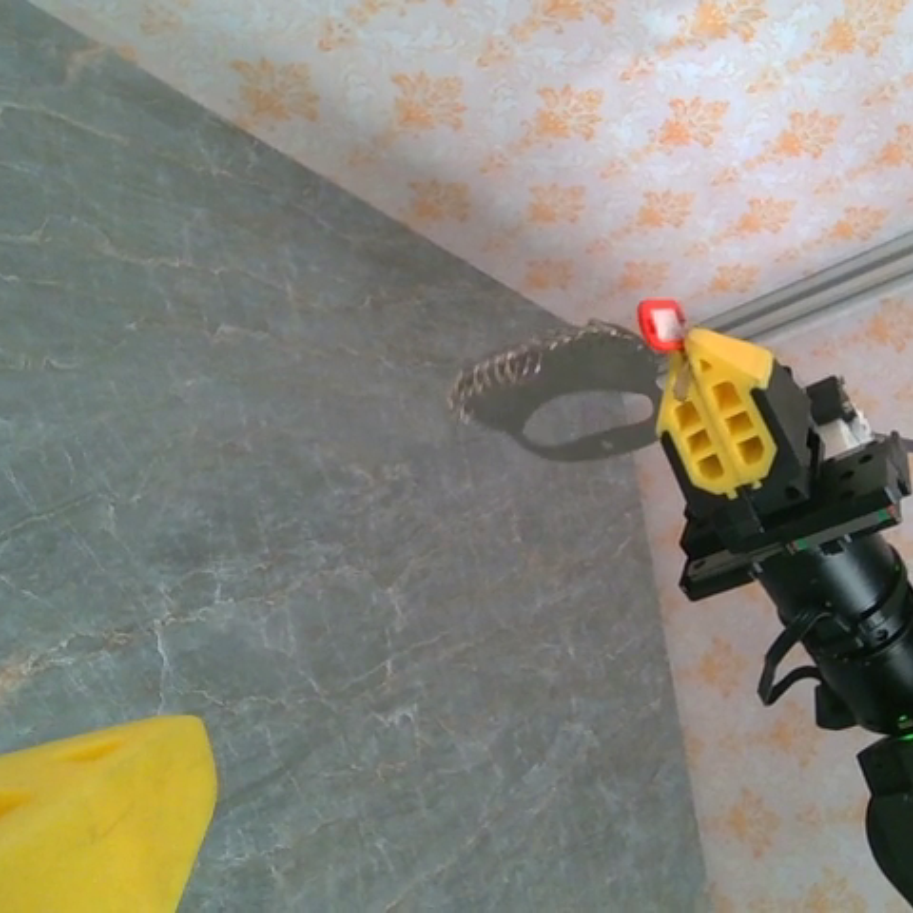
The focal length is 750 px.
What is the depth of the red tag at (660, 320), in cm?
30.9
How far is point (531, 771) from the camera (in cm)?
52.0
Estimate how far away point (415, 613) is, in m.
0.477
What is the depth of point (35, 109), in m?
0.369
